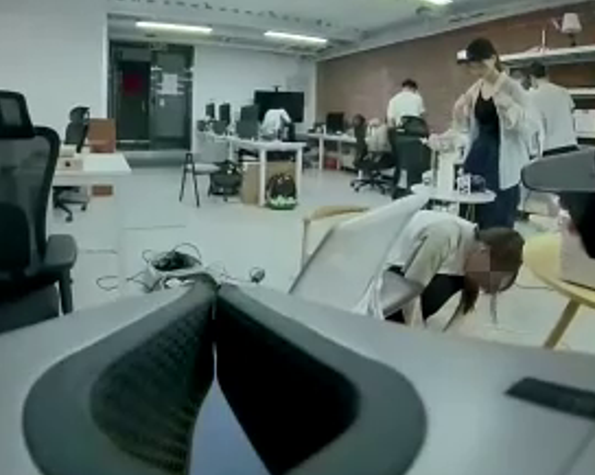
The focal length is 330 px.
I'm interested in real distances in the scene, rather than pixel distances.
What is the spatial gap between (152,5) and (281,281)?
13.155ft

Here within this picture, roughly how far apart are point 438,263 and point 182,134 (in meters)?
3.979

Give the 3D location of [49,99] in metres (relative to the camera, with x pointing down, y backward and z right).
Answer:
(-1.437, -2.845, -2.821)

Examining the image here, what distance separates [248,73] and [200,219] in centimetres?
256.8

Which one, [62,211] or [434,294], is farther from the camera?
[62,211]

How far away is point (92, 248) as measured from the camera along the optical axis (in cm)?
231.7

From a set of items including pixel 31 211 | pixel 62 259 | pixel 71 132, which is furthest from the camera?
pixel 71 132

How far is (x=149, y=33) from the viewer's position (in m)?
3.663

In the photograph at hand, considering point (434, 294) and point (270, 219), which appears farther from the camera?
point (270, 219)

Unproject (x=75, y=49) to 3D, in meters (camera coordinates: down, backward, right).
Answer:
(-2.109, -2.846, -2.581)

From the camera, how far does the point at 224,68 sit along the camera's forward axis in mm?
4248

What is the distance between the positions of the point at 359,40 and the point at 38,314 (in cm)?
555.3

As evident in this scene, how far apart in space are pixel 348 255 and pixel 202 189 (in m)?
3.745

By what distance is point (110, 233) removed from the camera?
8.667 feet

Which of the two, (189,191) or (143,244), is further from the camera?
(189,191)

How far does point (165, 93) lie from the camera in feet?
13.345

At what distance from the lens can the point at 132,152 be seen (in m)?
4.087

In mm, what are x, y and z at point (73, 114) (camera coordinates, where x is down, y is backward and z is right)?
(-1046, -2458, -2073)

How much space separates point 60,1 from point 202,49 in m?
2.089

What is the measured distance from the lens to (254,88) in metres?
4.579

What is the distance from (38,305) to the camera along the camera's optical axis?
86.7 cm

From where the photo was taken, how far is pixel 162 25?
3571 mm

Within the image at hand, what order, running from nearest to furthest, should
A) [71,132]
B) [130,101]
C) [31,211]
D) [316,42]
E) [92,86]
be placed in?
[31,211]
[71,132]
[92,86]
[130,101]
[316,42]
